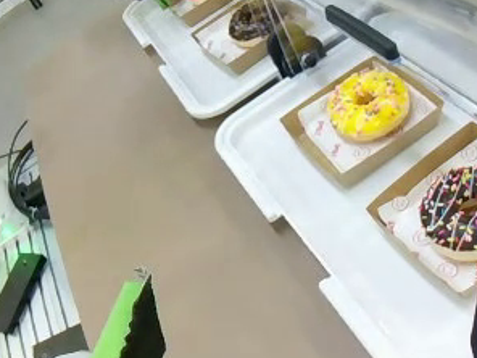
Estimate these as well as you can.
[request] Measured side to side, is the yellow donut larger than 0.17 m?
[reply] Nope.
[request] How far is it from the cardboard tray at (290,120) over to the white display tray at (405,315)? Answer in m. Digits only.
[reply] 0.276
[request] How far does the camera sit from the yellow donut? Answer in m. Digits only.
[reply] 0.633
